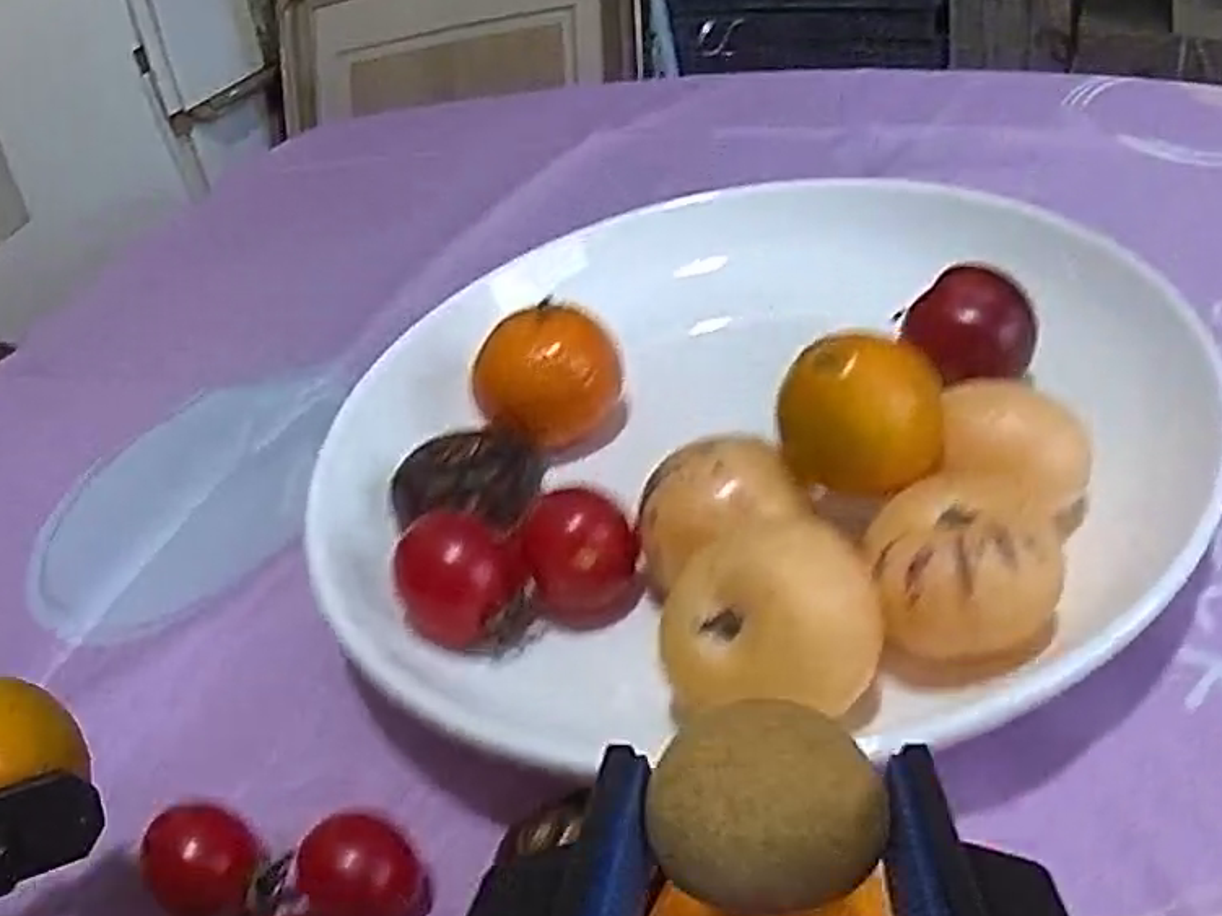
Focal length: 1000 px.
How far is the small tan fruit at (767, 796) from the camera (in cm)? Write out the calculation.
Actual size: about 2.6 cm
Edges: (767, 700), (767, 913)
Apparent size = 913 - 700 = 213 px
Depth = focal length * actual size / apparent size = 1000 * 2.6 / 213 = 12.2 cm
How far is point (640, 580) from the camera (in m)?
0.254
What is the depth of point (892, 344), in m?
0.220
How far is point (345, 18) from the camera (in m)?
1.276
